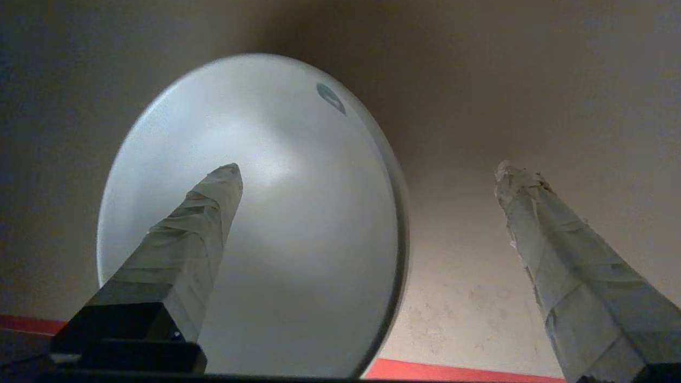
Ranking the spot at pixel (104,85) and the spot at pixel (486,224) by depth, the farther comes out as the spot at pixel (104,85).
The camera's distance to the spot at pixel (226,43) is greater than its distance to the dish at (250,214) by 39 millimeters.
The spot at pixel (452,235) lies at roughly 146 millimeters from the camera.
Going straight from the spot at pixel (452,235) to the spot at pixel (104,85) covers 242 millimeters.
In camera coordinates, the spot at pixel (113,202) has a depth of 132 millimeters.
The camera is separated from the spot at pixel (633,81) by 126 millimeters.
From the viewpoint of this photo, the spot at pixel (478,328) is 137 millimeters away.
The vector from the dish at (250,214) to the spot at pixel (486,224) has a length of 102 millimeters.
